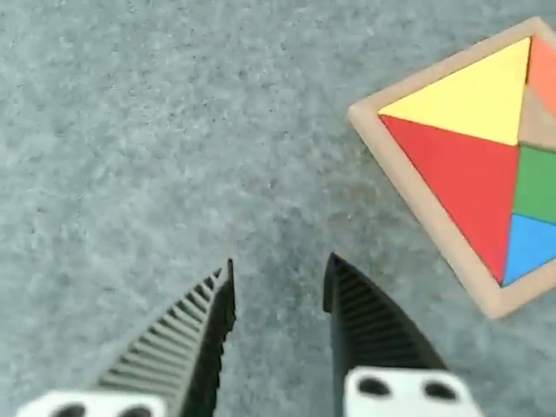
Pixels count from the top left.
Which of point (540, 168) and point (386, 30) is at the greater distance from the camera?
point (386, 30)
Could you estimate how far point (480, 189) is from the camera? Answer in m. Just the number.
0.172
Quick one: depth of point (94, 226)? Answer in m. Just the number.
0.173
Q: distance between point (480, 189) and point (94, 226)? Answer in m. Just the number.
0.169
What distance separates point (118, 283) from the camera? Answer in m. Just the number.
0.169
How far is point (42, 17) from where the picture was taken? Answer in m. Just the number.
0.204
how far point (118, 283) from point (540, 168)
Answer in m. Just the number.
0.190
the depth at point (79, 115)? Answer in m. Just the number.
0.184
